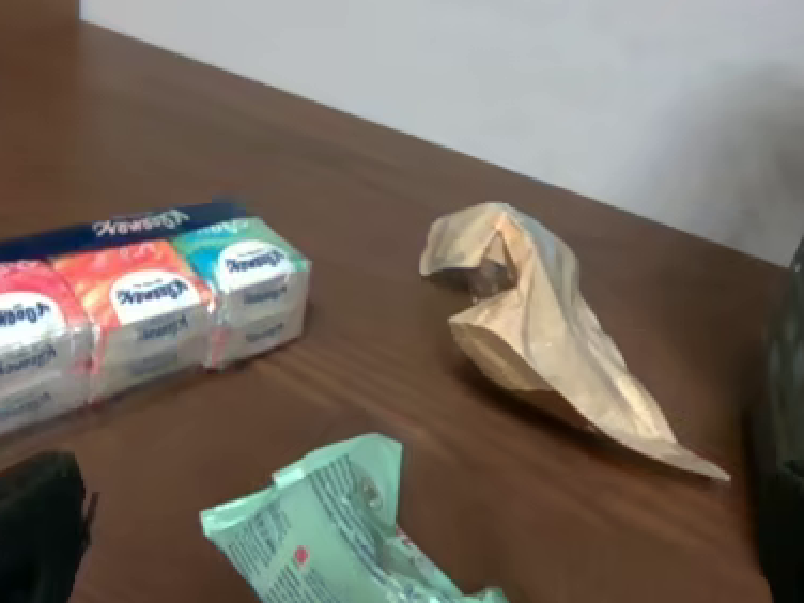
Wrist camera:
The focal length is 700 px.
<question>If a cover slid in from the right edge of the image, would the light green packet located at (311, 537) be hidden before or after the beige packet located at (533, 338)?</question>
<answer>after</answer>
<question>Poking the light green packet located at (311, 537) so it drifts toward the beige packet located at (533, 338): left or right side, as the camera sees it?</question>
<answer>left</answer>
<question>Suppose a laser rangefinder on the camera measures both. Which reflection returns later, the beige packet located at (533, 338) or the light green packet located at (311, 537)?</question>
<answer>the beige packet</answer>
